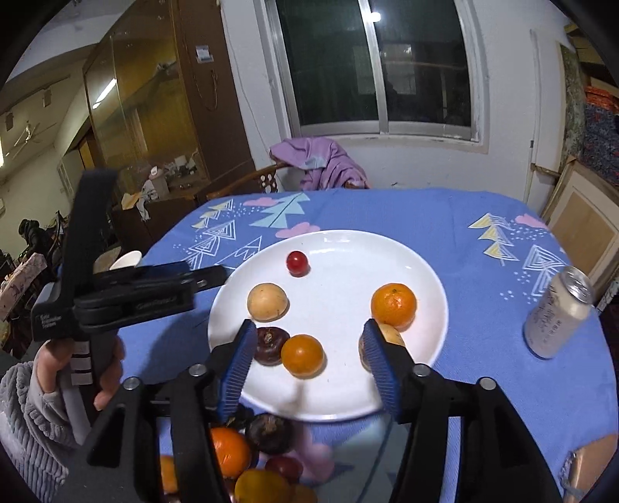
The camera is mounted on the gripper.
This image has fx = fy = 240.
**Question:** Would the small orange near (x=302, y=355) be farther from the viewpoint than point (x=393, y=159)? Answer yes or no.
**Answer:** No

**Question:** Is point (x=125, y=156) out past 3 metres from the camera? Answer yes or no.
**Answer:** No

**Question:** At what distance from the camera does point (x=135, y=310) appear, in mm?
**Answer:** 113 millimetres

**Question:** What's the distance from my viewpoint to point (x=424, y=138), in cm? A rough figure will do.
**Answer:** 105 centimetres

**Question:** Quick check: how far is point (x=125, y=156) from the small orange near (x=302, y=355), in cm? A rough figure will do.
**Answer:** 193 centimetres

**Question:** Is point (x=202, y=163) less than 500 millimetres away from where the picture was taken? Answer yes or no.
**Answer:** No

